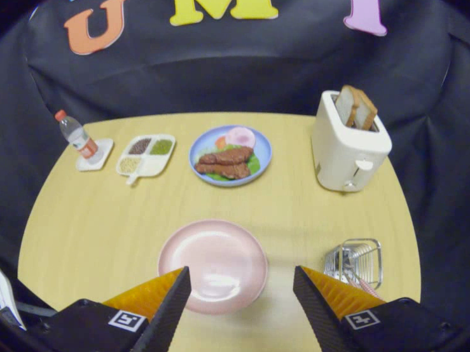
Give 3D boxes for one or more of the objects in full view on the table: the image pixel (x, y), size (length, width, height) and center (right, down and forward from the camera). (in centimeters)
1. pink plate: [228, 265]; [20.3, 18.9, 1.5]; [-4.1, 18.6, 33.9] cm

